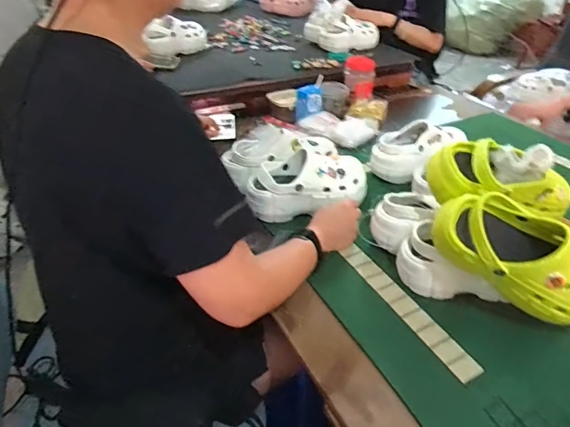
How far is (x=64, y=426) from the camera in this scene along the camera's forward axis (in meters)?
0.730

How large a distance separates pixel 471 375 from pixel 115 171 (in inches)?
22.63

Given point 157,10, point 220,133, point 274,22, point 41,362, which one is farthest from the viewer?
point 274,22

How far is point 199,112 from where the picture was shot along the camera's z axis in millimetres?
1170

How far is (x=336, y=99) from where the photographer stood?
122.0 centimetres

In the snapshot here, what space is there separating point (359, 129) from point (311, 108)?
151 mm

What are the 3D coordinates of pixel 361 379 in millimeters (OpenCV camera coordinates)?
(101, 215, 576)

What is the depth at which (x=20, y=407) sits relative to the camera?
0.757 meters

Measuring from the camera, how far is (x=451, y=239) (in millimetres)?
570

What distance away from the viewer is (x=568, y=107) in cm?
117.2

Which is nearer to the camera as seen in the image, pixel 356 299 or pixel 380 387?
pixel 380 387

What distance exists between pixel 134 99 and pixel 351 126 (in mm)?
630

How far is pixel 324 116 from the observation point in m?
1.128

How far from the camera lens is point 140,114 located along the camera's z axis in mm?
636

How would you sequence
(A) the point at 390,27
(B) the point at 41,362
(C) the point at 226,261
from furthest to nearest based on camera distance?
(A) the point at 390,27 → (B) the point at 41,362 → (C) the point at 226,261

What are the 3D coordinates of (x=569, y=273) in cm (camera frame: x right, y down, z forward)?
(36.1, 7.5, 53.7)

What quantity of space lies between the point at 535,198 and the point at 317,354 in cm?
39.7

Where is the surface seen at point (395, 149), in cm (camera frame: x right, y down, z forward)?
(24.3, -14.2, 93.0)

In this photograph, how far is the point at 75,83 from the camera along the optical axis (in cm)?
53.5

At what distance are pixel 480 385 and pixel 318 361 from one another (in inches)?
8.21

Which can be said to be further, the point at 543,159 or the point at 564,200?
the point at 564,200

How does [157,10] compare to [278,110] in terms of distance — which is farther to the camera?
[278,110]

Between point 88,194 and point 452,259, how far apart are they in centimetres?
53.7
